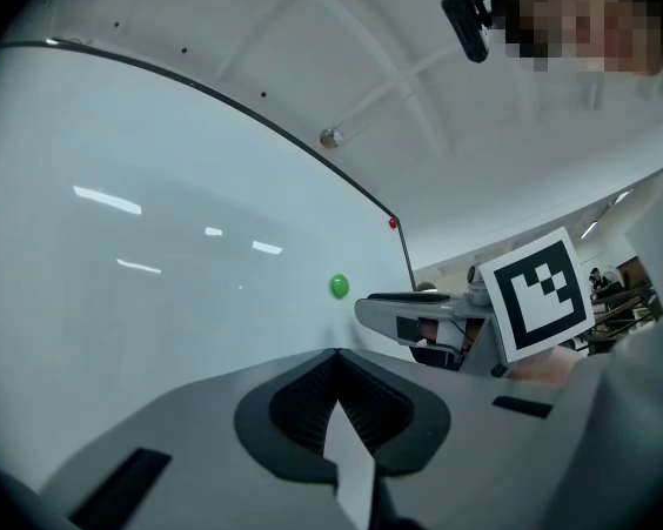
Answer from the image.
(1) Tell me how far into the scene the spot at (x=294, y=227) sits, measured from the camera.
Solution: Around 208mm.
(2) Is the spot at (x=275, y=262) more distant from the camera than 400mm? (Y/N)
Solution: N.
(3) what is distance of the spot at (x=422, y=180) to the camera
Solution: Around 2379mm.
(4) quick check: the spot at (x=243, y=229) or the spot at (x=419, y=336) closer to cam?
Solution: The spot at (x=419, y=336).
(5) From this vantage point, how far off is the spot at (x=215, y=161)?
Solution: Around 156mm.
(6) What's the depth of the spot at (x=293, y=320) in this frame?
Solution: Around 169mm.
